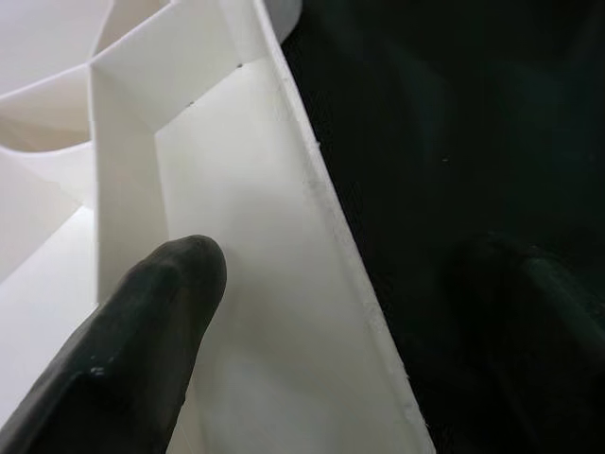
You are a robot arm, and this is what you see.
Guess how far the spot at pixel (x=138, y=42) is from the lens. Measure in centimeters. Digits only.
13.7
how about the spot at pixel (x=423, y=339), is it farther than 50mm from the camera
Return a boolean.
true
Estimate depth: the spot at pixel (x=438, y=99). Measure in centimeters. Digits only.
12.7
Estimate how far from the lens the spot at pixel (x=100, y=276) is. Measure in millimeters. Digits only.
88
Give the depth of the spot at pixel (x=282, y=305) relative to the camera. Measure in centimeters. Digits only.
10.5
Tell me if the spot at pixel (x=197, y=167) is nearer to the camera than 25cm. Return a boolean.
true
